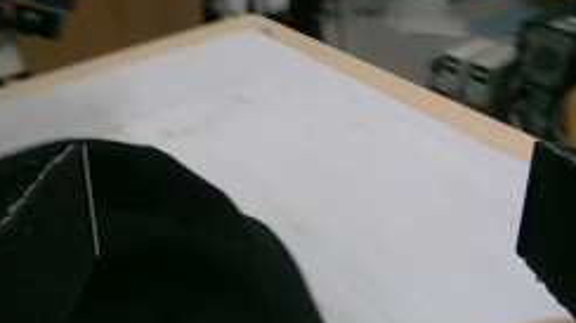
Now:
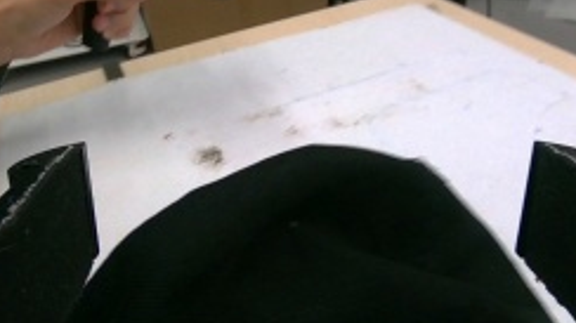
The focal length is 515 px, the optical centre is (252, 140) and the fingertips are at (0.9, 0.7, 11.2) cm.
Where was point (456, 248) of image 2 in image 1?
[178, 203]
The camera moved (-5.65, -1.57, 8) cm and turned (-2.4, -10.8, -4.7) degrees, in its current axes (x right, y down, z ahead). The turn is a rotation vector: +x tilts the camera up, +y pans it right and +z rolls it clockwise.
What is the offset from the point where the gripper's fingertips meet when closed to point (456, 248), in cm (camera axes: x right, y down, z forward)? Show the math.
Match in image 1: (178, 203)
Lens distortion: small
With the camera's turn undone = (178, 203) rotated by (2.4, 10.8, 4.7) degrees = (272, 178)
Shift in x = 272 - 456 = -184 px
Pixels from centre = 272 - 252 = 20 px
Depth = (focal length · move right - pixels from centre · move ahead) / shift = (515 · (-5.65) - 20 · 8) / (-184) = (-2909.75 - 160) / (-184) = -3069.75 / (-184) = 16.7 cm
Right of the camera = (x - centre x) · depth / focal length = (456 - 252) · 16.7 / 515 = 6.6 cm
Down from the camera = (y - centre y) · depth / focal length = (248 - 140) · 16.7 / 515 = 3.5 cm
Offset = (right, down, depth) - fingertips = (6.6, 3.5, 16.7) - (0.9, 0.7, 11.2) = (5.7, 2.8, 5.5) cm
Between the fingers? no
